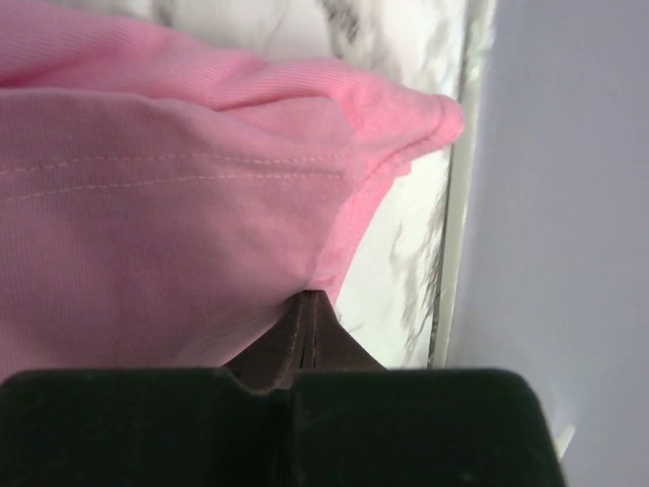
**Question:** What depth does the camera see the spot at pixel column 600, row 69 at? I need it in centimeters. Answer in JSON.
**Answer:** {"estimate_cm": 15.8}

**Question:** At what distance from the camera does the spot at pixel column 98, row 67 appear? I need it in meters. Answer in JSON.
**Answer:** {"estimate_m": 0.077}

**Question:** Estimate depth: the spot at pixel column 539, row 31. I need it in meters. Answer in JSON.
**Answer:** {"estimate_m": 0.167}

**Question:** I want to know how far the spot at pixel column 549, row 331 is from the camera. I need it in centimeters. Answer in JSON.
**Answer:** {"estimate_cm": 24.8}

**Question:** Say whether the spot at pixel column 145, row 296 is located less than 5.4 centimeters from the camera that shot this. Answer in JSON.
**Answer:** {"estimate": false}

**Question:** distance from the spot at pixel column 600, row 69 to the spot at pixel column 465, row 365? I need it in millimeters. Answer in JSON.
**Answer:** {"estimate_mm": 250}

